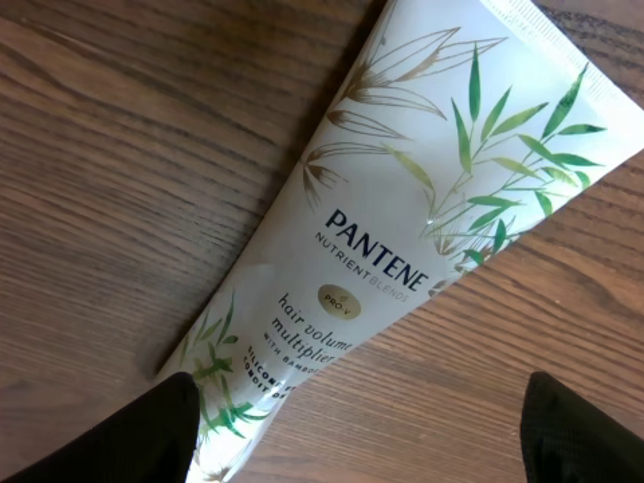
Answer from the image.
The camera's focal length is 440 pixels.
Question: Distance to the point at (38, 321) exceeds distance to the point at (228, 435) by how much?
Answer: about 50 mm

Question: The point at (558, 404) vs the point at (425, 230), which is nearer the lens?
Answer: the point at (558, 404)

Question: What's the z-distance of the point at (270, 415) from the camera?
Answer: about 138 mm

Question: depth of the point at (122, 458)
Answer: about 70 mm

